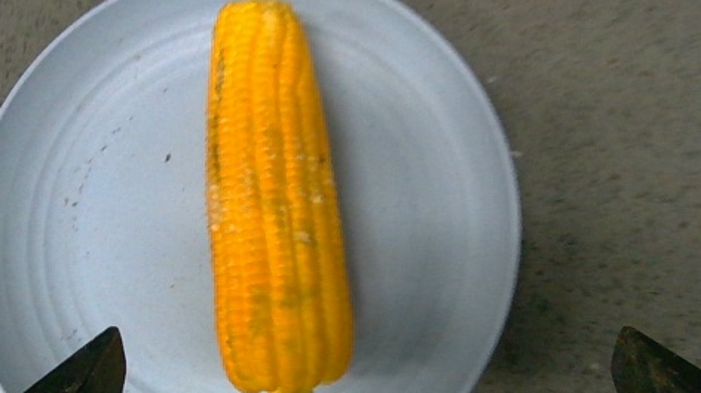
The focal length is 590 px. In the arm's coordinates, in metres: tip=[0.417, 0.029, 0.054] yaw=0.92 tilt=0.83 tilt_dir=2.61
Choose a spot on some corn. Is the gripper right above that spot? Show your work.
Corn: pixel (281, 281)
Where the gripper would land: (372, 372)
Offset right in the image ≈ -0.030 m
Offset up in the image ≈ 0.028 m
Image right, in the arm's axes = (cos(yaw), sin(yaw)) = (cos(0.92), sin(0.92)) = (0.606, 0.796)
Image up, in the arm's axes = (-sin(yaw), cos(yaw)) = (-0.796, 0.606)
Move = offset right · image right + offset up · image up = -0.030 · (0.606, 0.796) + 0.028 · (-0.796, 0.606) = (-0.040, -0.007) m
Goal = tip + move = (0.417, 0.029) + (-0.040, -0.007) = (0.377, 0.022) m
Length of the move = √((-0.040)² + (-0.007)²) = 0.041 m
Lined up (within 0.02 m)? 0.041 ≥ 0.02, so no
